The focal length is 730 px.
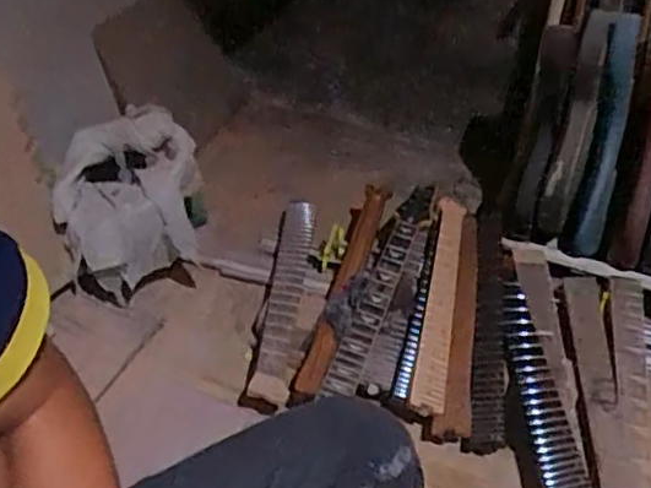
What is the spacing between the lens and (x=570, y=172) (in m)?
1.495

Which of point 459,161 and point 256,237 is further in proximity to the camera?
point 459,161

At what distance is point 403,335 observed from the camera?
1.259 m

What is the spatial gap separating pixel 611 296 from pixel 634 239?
133 mm

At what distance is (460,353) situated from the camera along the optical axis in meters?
1.248

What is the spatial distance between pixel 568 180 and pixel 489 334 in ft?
1.400

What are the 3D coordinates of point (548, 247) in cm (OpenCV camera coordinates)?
(45.2, 0.6, 148.8)

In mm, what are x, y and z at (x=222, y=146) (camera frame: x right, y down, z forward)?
(-238, -225, 1690)

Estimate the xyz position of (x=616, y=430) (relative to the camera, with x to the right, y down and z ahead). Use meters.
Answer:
(0.454, 0.292, 1.146)

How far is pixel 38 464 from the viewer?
406 mm

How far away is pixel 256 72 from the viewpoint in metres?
1.874

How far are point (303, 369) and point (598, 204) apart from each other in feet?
2.282

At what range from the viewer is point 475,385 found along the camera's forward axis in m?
1.228

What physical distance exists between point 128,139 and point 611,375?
94.9 cm

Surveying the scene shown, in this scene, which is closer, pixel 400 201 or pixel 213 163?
pixel 400 201

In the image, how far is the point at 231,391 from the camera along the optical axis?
129.6 cm

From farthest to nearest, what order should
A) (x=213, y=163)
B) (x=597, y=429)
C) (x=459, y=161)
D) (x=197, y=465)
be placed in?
(x=459, y=161)
(x=213, y=163)
(x=597, y=429)
(x=197, y=465)

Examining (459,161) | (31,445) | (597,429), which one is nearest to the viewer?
(31,445)

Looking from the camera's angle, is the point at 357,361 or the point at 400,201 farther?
the point at 400,201

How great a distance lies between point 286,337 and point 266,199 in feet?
1.347

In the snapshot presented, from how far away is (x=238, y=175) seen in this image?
1635mm

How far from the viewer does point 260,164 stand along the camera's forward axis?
5.607 feet

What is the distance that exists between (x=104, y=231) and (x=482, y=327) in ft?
2.246
